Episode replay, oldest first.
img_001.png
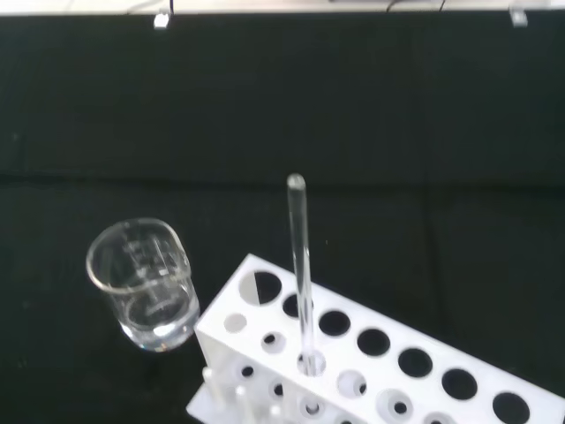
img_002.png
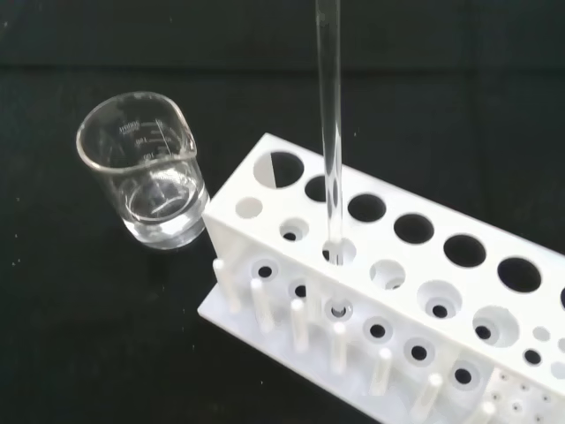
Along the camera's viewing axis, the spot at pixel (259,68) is 0.500 metres out.
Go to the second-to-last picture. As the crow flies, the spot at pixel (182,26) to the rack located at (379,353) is 0.577 metres.
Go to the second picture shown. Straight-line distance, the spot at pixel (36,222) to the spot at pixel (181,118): 0.168 metres.
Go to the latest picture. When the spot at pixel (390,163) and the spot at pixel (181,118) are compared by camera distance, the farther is the spot at pixel (390,163).
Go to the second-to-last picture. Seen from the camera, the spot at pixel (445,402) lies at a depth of 0.325 metres.
